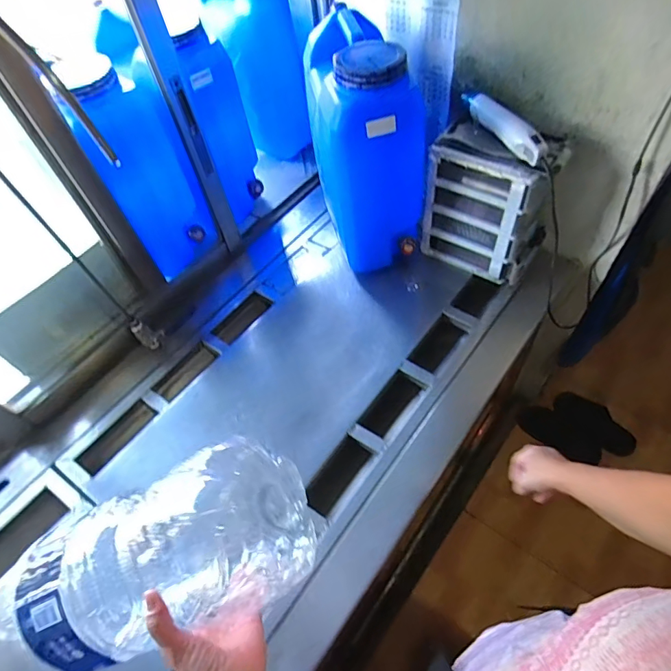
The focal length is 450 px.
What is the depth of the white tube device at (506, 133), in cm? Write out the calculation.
Opposite edges: (462, 94), (542, 163)
Physical size: about 19.7 cm
Apparent size = sqrt((542 - 462)^2 + (163 - 94)^2) = 106 px
Distance from the camera = focal length * physical size / apparent size = 450 * 19.7 / 106 = 83.6 cm
